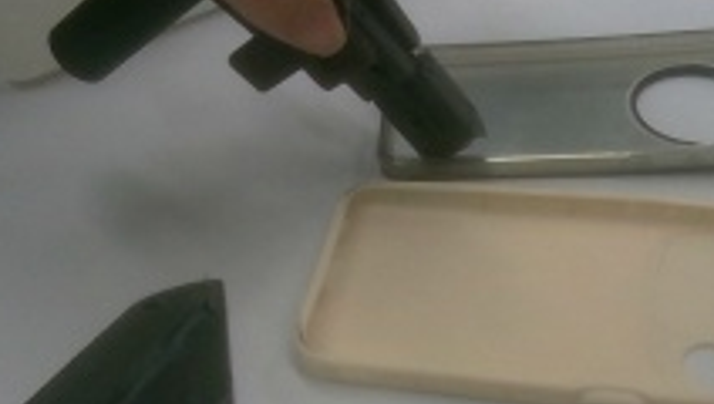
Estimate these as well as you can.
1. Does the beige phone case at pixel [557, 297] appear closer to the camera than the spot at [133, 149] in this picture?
yep
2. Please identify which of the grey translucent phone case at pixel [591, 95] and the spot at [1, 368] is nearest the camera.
the spot at [1, 368]
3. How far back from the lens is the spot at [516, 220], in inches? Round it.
10 inches
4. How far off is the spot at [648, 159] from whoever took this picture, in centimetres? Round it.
27 centimetres
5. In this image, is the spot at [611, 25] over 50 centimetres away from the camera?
nope
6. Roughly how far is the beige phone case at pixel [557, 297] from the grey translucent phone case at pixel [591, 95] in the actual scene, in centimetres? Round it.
11 centimetres
